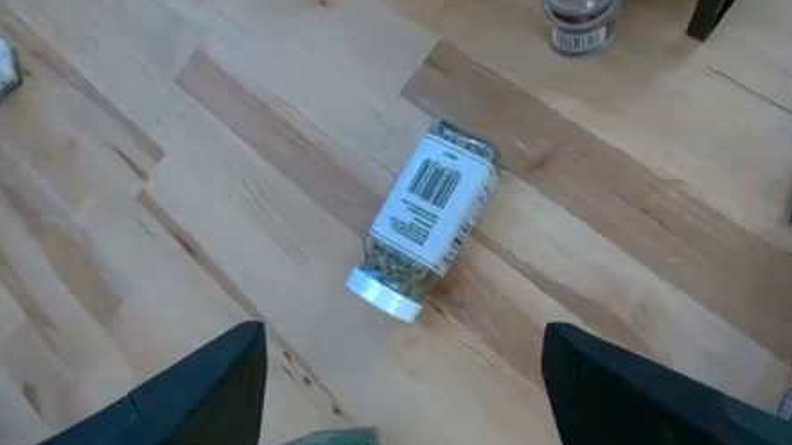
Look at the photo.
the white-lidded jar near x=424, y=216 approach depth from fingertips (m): 0.20
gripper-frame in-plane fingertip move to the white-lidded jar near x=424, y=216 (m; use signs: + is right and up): (0.03, -0.04)
